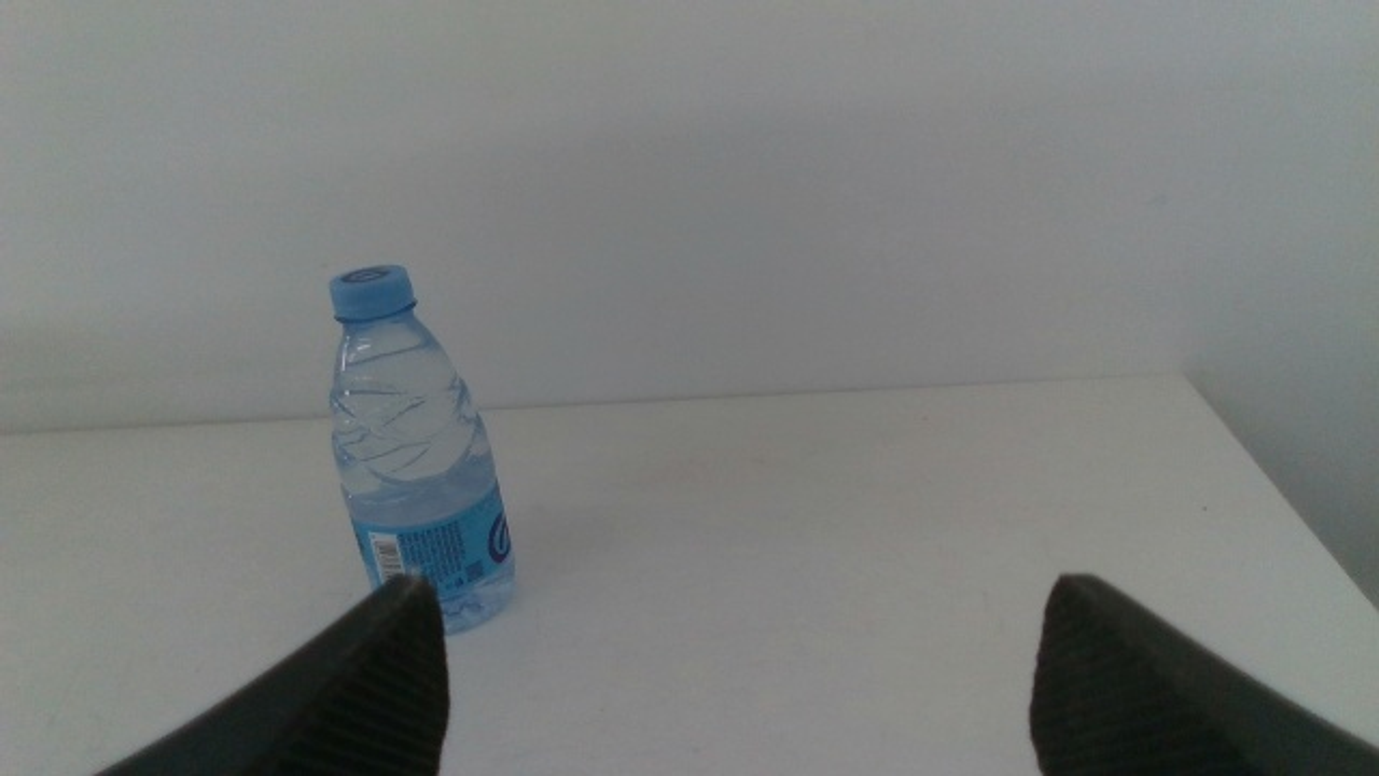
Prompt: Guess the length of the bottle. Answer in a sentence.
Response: The actual length of the bottle is close to 16.5 centimetres.

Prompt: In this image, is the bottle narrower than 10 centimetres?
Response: yes

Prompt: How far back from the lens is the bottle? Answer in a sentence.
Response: The bottle lies at roughly 40.4 centimetres from the camera.

